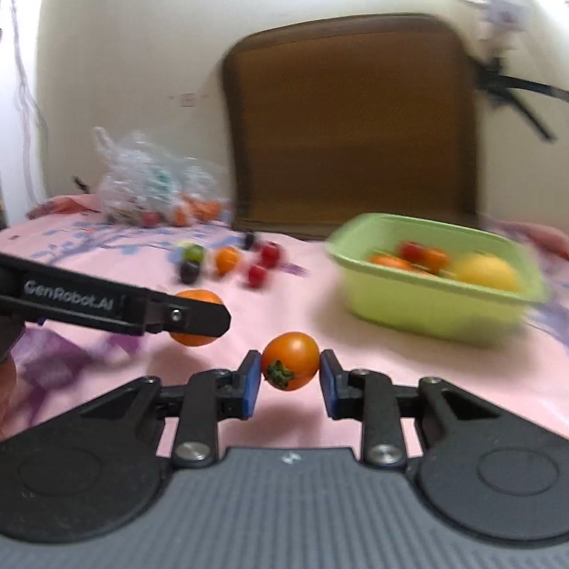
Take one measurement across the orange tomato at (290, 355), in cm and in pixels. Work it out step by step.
Actual size ≈ 2.6 cm
Opposite edges: (290, 331), (290, 391)
Size in the image = 391 - 331 = 60 px
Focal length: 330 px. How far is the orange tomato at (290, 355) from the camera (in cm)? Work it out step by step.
Distance from the camera = focal length * actual size / size in the image = 330 * 2.6 / 60 = 14.3 cm
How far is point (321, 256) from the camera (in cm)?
36.5
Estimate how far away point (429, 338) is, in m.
0.22
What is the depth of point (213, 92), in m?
0.47
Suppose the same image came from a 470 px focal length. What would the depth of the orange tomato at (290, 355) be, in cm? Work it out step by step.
Distance from the camera = focal length * actual size / size in the image = 470 * 2.6 / 60 = 20.4 cm
